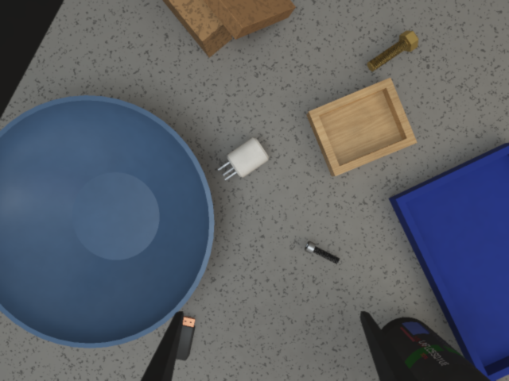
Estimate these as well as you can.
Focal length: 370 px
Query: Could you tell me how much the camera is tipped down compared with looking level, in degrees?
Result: 88
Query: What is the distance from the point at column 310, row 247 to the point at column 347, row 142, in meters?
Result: 0.121
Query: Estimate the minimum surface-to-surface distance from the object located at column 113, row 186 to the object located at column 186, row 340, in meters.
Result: 0.050
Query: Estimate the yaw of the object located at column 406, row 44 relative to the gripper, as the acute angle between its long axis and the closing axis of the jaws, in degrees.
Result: 34
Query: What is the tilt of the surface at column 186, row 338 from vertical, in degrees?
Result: 88
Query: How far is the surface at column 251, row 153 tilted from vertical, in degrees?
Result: 90
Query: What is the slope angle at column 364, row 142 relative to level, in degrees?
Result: 0
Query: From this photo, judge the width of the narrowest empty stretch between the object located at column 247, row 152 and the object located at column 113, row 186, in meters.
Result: 0.033
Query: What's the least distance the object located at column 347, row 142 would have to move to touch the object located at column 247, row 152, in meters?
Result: 0.057
